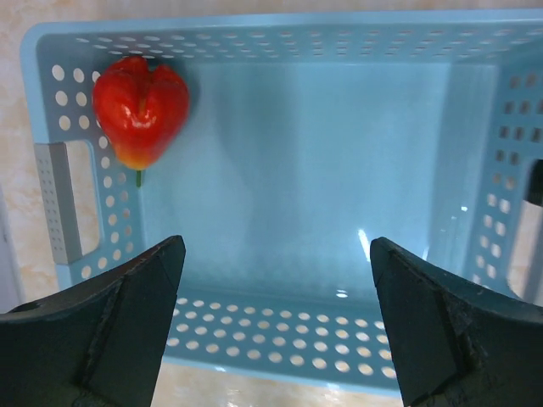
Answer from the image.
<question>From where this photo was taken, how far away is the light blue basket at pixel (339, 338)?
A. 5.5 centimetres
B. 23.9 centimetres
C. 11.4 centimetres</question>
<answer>B</answer>
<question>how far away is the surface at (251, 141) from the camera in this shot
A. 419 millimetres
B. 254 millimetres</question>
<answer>B</answer>
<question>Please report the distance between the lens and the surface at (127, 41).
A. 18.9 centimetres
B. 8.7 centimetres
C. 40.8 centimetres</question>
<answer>A</answer>
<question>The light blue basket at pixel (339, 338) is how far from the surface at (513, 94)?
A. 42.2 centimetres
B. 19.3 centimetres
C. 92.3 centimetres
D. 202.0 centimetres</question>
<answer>B</answer>
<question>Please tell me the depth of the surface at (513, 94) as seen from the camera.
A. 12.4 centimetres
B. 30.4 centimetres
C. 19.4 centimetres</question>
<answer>C</answer>
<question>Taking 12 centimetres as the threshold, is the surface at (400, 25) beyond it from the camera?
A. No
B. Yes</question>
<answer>B</answer>
